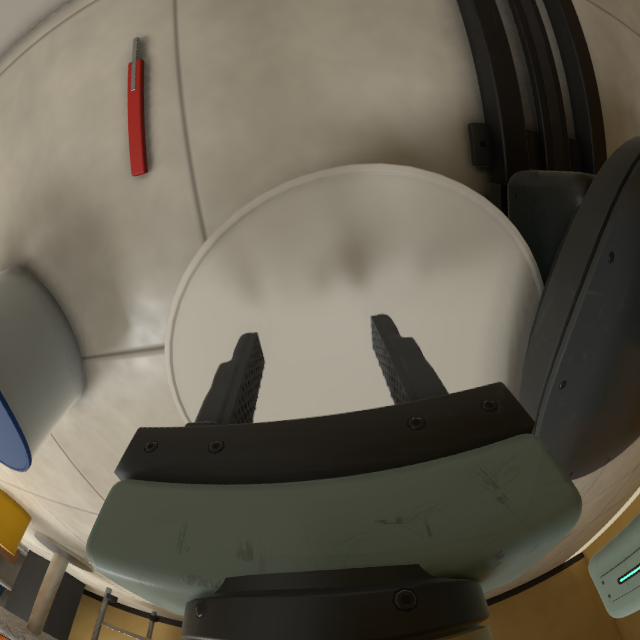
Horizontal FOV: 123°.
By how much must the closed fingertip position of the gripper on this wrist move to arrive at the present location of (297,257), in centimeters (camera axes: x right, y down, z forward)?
(-1.2, -5.1, 2.6)

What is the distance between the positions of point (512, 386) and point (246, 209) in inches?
10.91

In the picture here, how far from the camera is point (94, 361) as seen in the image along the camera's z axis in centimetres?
42.0

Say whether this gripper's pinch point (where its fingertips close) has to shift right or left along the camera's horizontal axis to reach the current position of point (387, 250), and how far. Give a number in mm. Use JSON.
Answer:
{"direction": "right", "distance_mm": 46}

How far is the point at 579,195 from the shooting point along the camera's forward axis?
15.8 cm

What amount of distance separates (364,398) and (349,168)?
17.4 cm

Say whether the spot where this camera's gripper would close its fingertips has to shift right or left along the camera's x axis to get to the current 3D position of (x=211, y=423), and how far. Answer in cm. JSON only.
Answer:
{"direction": "left", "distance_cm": 3.4}

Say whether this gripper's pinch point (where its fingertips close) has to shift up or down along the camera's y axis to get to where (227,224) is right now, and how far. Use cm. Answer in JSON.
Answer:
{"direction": "up", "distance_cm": 7.1}

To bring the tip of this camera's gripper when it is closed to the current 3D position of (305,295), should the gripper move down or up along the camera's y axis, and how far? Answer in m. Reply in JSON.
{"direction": "up", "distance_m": 0.027}

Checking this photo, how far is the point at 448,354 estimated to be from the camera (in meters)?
0.224

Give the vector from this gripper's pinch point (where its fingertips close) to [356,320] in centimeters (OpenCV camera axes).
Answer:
(2.8, -1.0, 4.5)

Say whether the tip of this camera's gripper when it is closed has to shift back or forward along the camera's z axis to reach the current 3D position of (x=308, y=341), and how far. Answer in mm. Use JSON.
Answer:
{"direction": "forward", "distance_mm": 51}

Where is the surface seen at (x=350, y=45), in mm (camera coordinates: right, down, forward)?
(37, -334, 255)

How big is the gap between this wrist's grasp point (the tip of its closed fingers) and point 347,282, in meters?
0.053

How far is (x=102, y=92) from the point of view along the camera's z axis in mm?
249

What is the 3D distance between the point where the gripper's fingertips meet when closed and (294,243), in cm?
6.5

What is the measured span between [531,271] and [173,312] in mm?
278

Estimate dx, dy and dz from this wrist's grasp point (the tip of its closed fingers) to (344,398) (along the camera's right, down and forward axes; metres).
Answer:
(0.022, 0.053, 0.074)

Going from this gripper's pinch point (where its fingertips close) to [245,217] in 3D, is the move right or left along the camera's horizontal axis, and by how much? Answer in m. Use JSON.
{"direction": "left", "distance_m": 0.045}

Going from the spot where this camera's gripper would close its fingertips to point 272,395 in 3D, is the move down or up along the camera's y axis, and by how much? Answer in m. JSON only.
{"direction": "down", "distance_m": 0.050}
